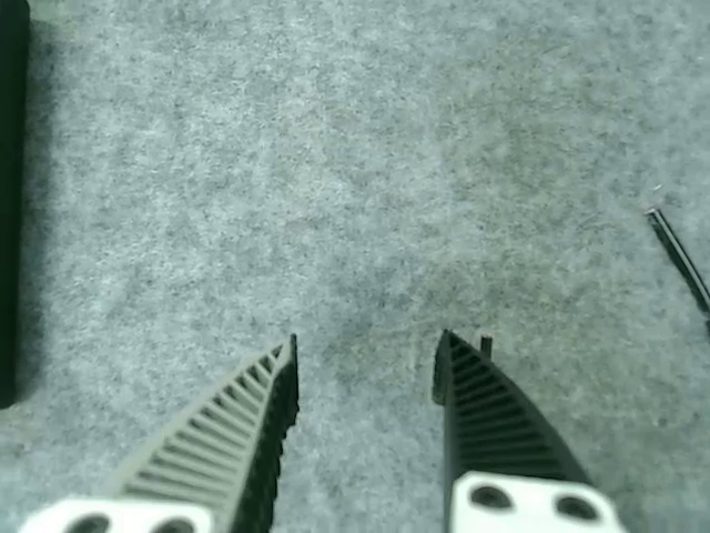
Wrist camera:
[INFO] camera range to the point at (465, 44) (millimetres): 164
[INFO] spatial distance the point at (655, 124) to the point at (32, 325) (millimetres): 203
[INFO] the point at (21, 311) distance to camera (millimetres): 154
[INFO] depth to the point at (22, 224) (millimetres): 158
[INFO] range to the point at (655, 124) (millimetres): 161
